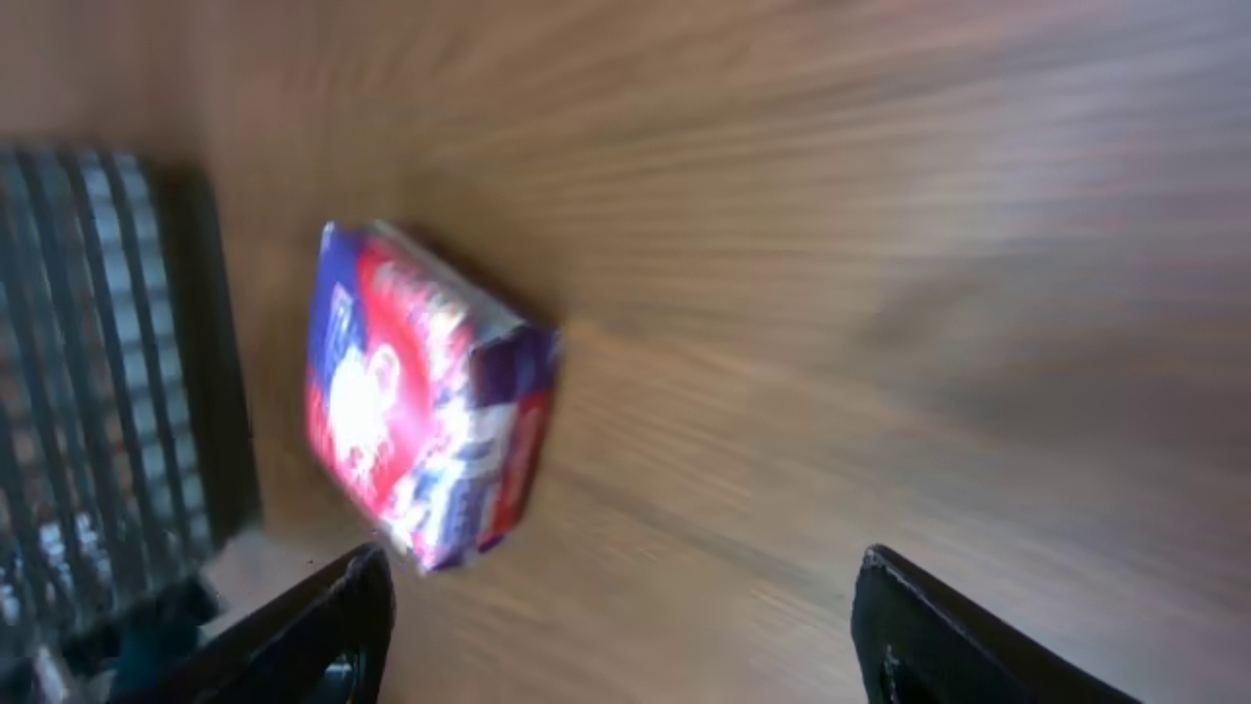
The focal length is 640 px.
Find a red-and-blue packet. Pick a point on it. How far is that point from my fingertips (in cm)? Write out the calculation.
Where the fingertips would meet: at (618, 581), depth: about 9.5 cm
Red-and-blue packet: at (432, 362), depth: about 25.4 cm
Forward = object depth - fingertip depth = 25.4 - 9.5 = 15.9 cm
Right of the fingertips: about -7.5 cm
Down from the fingertips: about -2.9 cm
Straight-line distance = sqrt(forward^2 + right^2 + down^2) = sqrt(15.9^2 + (-7.5)^2 + (-2.9)^2) = 17.8 cm
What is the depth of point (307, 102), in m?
0.389
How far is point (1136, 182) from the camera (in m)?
0.150
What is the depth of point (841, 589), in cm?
21.8
